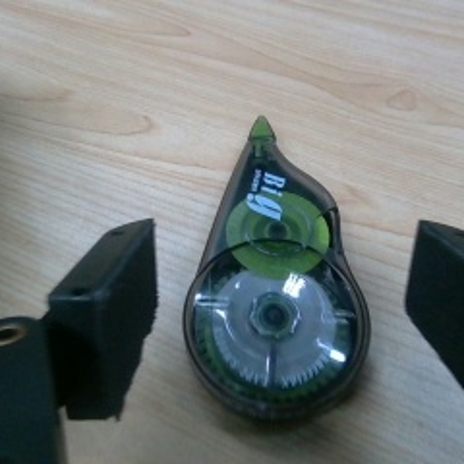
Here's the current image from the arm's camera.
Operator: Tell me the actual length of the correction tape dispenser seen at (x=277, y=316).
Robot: I'd put the correction tape dispenser seen at (x=277, y=316) at 69 millimetres.
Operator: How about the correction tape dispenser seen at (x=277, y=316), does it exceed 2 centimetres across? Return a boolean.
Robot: true
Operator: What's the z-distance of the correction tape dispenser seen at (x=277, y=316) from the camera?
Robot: Roughly 110 millimetres from the viewpoint.
